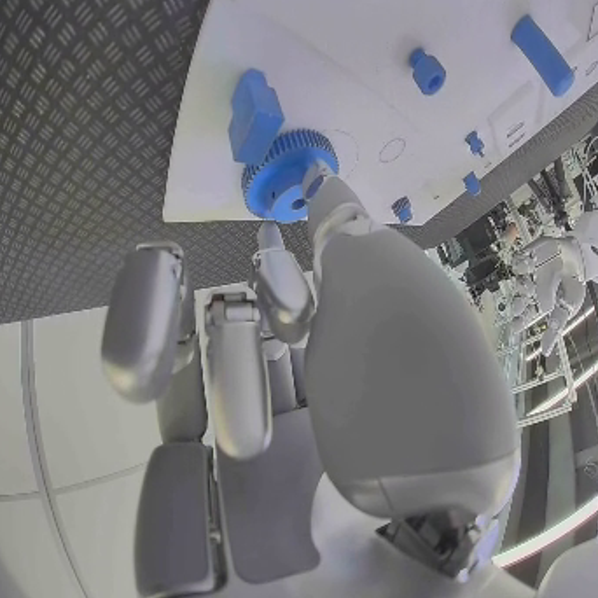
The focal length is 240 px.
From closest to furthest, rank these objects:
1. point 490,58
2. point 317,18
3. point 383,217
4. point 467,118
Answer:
1. point 317,18
2. point 490,58
3. point 467,118
4. point 383,217

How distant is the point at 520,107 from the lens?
12.2cm

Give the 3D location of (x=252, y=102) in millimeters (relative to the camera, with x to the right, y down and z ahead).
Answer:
(-17, -52, 68)

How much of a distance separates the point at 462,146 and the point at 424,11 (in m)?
0.169

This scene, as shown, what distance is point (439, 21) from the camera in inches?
2.33

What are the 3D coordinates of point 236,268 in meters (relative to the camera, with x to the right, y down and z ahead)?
(-0.066, -0.025, 0.249)

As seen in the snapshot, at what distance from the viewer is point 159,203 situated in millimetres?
127

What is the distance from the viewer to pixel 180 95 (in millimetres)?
79

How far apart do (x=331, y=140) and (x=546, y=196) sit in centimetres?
89.0

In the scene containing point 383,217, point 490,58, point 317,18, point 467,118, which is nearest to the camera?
point 317,18

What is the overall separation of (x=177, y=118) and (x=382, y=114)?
112 mm

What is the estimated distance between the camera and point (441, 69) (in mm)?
64

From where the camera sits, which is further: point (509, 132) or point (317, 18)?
point (509, 132)

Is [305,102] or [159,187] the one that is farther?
[159,187]

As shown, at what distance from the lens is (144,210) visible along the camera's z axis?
0.411 feet

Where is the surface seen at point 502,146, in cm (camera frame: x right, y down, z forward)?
(23.3, -13.9, 18.1)

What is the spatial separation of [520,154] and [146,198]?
1.607 ft

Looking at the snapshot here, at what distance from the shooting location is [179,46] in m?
0.061

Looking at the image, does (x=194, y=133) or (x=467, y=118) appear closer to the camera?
(x=194, y=133)

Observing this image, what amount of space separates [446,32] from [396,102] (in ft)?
0.150

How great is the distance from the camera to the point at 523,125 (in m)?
0.150

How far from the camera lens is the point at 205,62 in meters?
0.066

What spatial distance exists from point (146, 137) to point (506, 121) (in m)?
0.283
